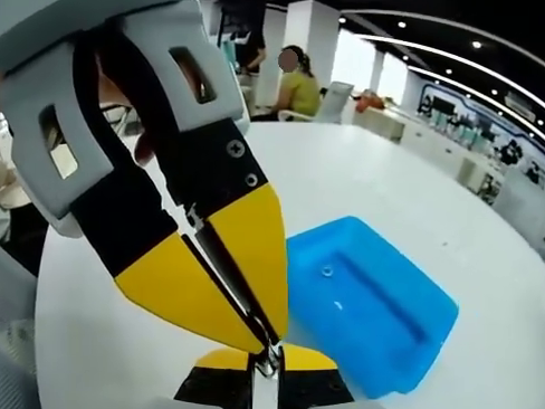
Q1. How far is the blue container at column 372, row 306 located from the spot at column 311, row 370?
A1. 18.4 cm

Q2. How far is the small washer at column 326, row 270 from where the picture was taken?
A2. 25.5 cm

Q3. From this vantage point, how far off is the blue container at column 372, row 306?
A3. 22.1 cm

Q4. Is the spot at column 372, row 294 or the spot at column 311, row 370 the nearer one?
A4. the spot at column 311, row 370

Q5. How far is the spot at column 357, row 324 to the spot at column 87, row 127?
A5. 24.7 cm

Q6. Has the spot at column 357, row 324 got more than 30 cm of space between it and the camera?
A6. no

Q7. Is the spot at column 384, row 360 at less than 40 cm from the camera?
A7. yes

